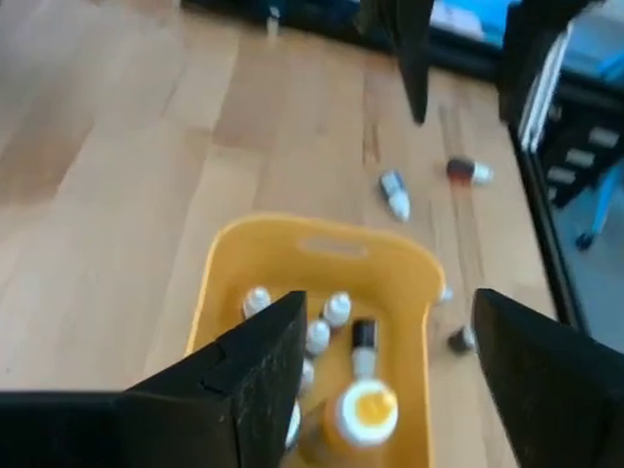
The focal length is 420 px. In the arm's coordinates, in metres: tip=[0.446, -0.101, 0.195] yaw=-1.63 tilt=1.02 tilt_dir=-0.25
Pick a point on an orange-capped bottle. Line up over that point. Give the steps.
Orange-capped bottle: at (347, 427)
Going straight down, the gripper lands at: (276, 451)
Gap right in the image ~ 0.018 m
Gap up in the image ~ -0.005 m, after correcting for the viewing angle (in raw pixels, the point is above the landing spot)
Image right, in the arm's axes = (cos(yaw), sin(yaw)) = (cos(-1.63), sin(-1.63)) = (-0.059, -0.998)
Image up, in the arm's axes = (-sin(yaw), cos(yaw)) = (0.998, -0.059)
Move = gap right * image right + gap up * image up = 0.018 * (-0.059, -0.998) + (-0.005) * (0.998, -0.059) = (-0.006, -0.018) m
New position = tip + move = (0.446, -0.101) + (-0.006, -0.018) = (0.440, -0.119) m
Length of the move = sqrt((-0.006)**2 + (-0.018)**2) = 0.019 m
Lined up to begin with (within 0.02 m)? 0.019 < 0.02, so yes
